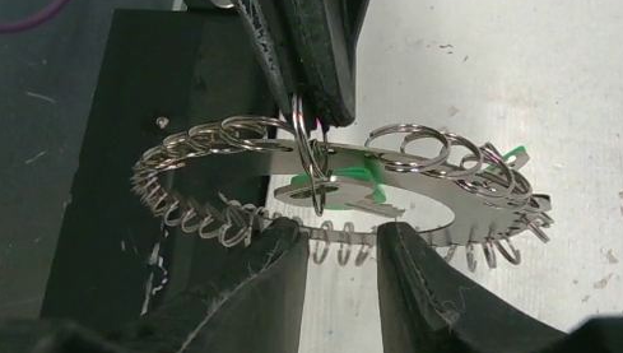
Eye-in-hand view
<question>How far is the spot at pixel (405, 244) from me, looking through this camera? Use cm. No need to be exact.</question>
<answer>12 centimetres.</answer>
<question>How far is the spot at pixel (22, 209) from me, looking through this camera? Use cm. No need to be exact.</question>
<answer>39 centimetres.</answer>
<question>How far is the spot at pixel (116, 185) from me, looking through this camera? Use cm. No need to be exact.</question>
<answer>39 centimetres.</answer>
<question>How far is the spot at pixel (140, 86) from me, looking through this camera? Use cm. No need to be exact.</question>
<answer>40 centimetres.</answer>
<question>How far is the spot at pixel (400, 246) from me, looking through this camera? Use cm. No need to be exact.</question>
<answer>12 centimetres.</answer>
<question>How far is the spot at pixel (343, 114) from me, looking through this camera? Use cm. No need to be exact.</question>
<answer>13 centimetres.</answer>
